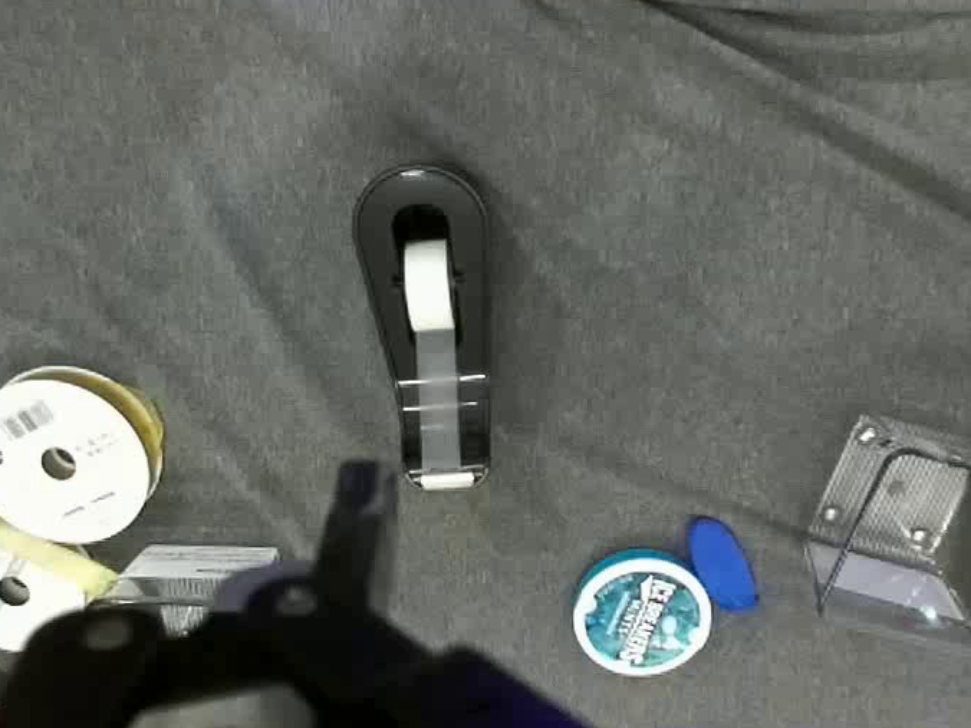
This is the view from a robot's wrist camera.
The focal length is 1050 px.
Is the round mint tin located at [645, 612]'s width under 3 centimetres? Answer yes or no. No.
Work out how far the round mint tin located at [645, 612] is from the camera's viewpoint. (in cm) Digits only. 60.0
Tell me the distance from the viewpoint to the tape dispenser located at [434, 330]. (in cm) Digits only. 51.0
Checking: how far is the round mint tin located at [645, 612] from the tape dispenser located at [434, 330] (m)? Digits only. 0.213
